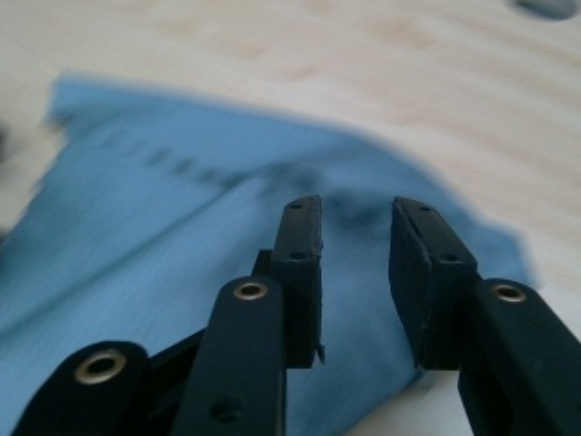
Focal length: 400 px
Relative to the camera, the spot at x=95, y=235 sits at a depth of 17 cm.
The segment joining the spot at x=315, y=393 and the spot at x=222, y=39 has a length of 20 cm.
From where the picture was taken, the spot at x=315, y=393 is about 12 cm away.
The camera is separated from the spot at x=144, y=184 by 18 cm.
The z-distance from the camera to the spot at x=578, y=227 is 16 cm.
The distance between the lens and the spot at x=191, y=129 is 20 cm.
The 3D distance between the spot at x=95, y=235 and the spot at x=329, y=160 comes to 11 cm.
